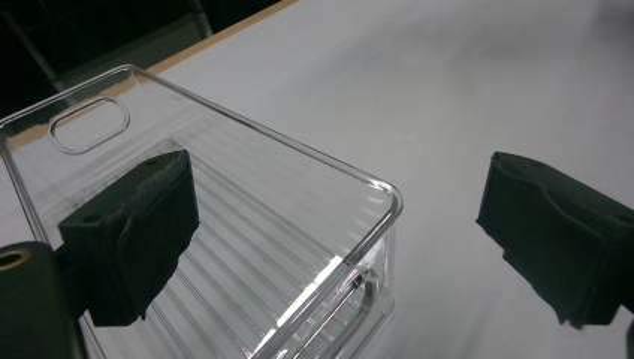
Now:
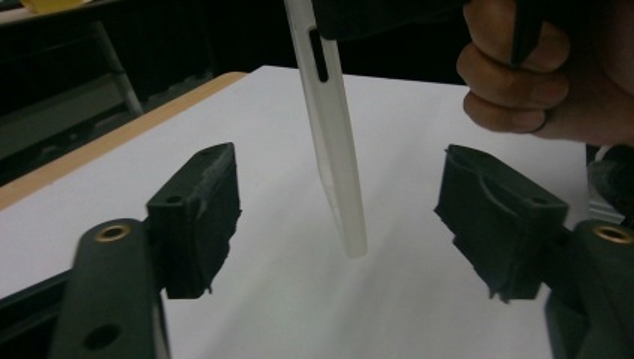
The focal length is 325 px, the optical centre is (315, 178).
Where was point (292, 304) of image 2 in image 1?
[402, 110]
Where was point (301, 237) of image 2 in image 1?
[404, 75]
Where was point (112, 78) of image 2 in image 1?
[193, 17]
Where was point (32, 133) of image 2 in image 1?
hidden
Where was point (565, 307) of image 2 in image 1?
on the gripper
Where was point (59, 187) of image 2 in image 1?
[194, 60]
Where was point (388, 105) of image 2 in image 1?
out of view
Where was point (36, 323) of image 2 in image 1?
on the gripper
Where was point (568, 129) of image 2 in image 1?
out of view
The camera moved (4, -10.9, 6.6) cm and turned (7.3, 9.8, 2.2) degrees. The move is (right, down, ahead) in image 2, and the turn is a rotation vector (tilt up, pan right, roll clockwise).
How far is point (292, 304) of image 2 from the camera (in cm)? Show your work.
Same point in image 1: (402, 110)
Lens distortion: small
Corrected for the turn = (402, 110) rotated by (-7.3, -9.8, -2.2) degrees = (342, 152)
Disparity in y = 152 − 304 = -152 px
Pixels from centre = 152 − 178 = -26 px
Depth = (focal length × move down − pixels from centre × move ahead) / disparity = (325 × (-10.9) − (-26) × 6.6) / (-152) = (-3542.5 − (-171.6)) / (-152) = -3370.9 / (-152) = 22.2 cm
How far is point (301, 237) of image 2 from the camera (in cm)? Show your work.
Same point in image 1: (404, 75)
Lens distortion: small
Corrected for the turn = (404, 75) rotated by (-7.3, -9.8, -2.2) degrees = (342, 119)
Disparity in y = 119 − 237 = -118 px
Pixels from centre = 119 − 178 = -59 px
Depth = (focal length × move down − pixels from centre × move ahead) / disparity = (325 × (-10.9) − (-59) × 6.6) / (-118) = (-3542.5 − (-389.4)) / (-118) = -3153.1 / (-118) = 26.7 cm
